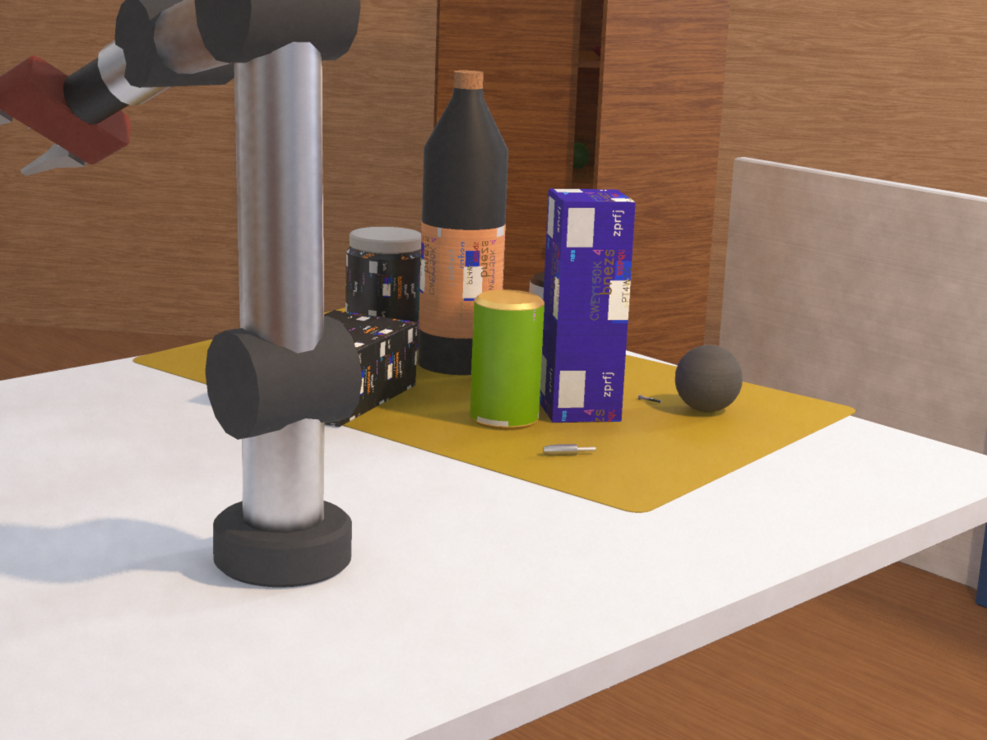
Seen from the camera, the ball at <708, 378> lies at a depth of 5 ft.
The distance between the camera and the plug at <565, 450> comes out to 5 ft.
